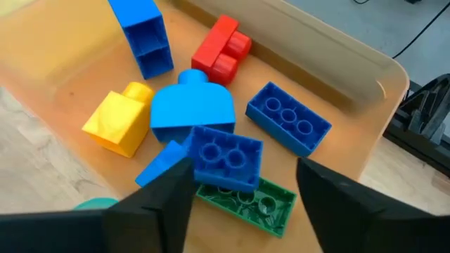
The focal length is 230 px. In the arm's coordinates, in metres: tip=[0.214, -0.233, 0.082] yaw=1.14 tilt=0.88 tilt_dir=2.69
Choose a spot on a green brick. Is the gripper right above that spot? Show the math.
Green brick: pixel (245, 200)
Spot straight below the gripper: (241, 185)
Offset right in the picture ~ 0.006 m
Offset up in the picture ~ -0.003 m
Picture right, in the arm's axes = (cos(yaw), sin(yaw)) = (cos(1.14), sin(1.14)) = (0.418, 0.909)
Picture up, in the arm's axes = (-sin(yaw), cos(yaw)) = (-0.909, 0.418)
Move = offset right * picture right + offset up * picture up = 0.006 * (0.418, 0.909) + (-0.003) * (-0.909, 0.418) = (0.005, 0.004) m
Goal = tip + move = (0.214, -0.233) + (0.005, 0.004) = (0.219, -0.229) m
Distance to move = sqrt(0.005**2 + 0.004**2) = 0.006 m
Lined up (within 0.02 m)? 0.006 < 0.02, so yes
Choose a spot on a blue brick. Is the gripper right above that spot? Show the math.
Blue brick: pixel (226, 158)
Spot straight below the gripper: (241, 185)
Offset right in the picture ~ -0.009 m
Offset up in the picture ~ 0.016 m
Picture right, in the arm's axes = (cos(yaw), sin(yaw)) = (cos(1.14), sin(1.14)) = (0.418, 0.909)
Picture up, in the arm's axes = (-sin(yaw), cos(yaw)) = (-0.909, 0.418)
Move = offset right * picture right + offset up * picture up = -0.009 * (0.418, 0.909) + 0.016 * (-0.909, 0.418) = (-0.018, -0.001) m
Goal = tip + move = (0.214, -0.233) + (-0.018, -0.001) = (0.196, -0.234) m
Distance to move = sqrt((-0.018)**2 + (-0.001)**2) = 0.018 m
Lined up (within 0.02 m)? 0.018 < 0.02, so yes
